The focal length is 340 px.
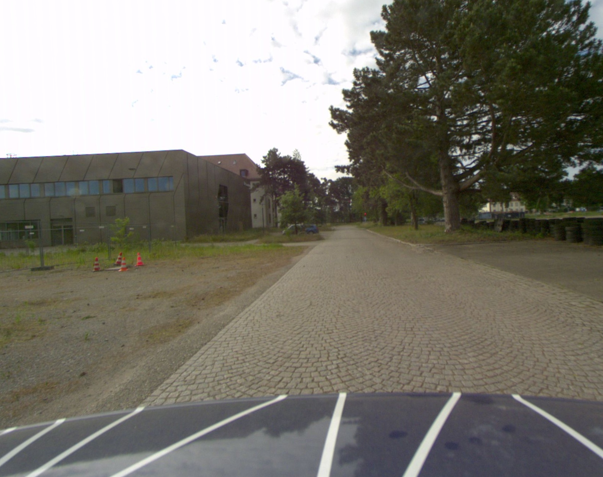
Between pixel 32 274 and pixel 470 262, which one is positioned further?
pixel 32 274

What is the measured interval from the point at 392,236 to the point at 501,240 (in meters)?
11.9

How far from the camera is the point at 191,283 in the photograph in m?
10.9

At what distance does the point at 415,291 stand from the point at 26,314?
8.30m

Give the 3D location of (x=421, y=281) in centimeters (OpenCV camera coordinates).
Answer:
(318, 112, 854)

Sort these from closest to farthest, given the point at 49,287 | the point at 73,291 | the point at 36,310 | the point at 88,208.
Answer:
the point at 36,310 < the point at 73,291 < the point at 49,287 < the point at 88,208

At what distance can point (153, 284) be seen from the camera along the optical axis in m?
10.9

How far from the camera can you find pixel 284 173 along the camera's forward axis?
7024 centimetres

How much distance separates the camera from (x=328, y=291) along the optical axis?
319 inches

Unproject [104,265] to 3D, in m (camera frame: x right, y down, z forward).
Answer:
(-8.33, 1.13, 15.91)

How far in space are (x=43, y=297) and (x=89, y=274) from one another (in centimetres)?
405

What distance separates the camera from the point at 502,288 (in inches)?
280

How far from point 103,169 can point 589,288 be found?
43720 millimetres

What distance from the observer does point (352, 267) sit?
481 inches

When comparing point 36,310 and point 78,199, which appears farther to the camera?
point 78,199

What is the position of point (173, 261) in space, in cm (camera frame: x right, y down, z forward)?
(-623, 111, 1799)

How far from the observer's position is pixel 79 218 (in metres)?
40.2

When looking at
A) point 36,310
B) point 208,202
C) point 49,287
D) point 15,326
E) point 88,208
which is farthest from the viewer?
point 208,202

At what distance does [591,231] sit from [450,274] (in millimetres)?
8835

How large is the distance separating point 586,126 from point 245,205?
50969mm

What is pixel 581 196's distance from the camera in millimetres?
17109

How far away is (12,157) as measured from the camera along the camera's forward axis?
4070 cm

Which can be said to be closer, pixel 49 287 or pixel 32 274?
pixel 49 287
